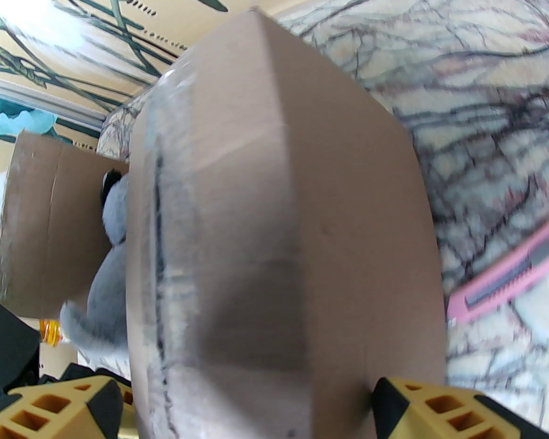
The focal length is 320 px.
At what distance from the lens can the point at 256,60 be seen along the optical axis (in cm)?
10.2

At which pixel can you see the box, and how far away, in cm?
(284, 210), 8.7 cm

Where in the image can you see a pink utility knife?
(519,276)

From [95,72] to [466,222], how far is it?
0.681 m

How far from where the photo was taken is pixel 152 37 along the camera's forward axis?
440mm

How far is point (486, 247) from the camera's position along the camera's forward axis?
0.633ft

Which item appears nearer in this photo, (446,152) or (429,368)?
(429,368)

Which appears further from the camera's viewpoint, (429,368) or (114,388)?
(429,368)

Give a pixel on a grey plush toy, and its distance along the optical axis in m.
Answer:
(112,253), 0.292 m

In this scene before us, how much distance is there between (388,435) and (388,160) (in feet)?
0.438

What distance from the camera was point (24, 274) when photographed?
274mm

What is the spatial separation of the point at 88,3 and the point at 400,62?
45.1 centimetres

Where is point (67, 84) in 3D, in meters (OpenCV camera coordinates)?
(-0.468, -0.314, 0.552)

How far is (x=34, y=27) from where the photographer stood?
0.341 metres

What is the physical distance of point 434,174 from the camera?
228mm

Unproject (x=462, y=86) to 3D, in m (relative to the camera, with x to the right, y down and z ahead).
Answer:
(0.168, -0.115, 0.217)

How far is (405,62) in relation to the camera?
0.253m

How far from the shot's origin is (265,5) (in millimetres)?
375

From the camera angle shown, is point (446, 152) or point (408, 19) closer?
point (446, 152)

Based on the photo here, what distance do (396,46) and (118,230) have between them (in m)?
0.354
